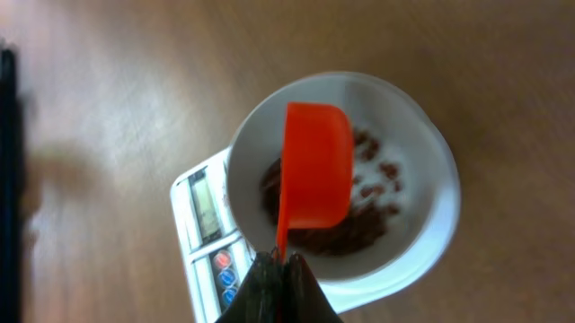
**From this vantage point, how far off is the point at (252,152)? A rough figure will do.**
19 cm

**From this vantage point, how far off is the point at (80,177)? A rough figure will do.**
34 cm

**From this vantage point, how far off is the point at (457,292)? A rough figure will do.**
20 cm

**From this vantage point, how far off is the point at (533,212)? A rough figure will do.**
20 cm

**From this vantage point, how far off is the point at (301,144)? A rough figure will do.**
10 cm

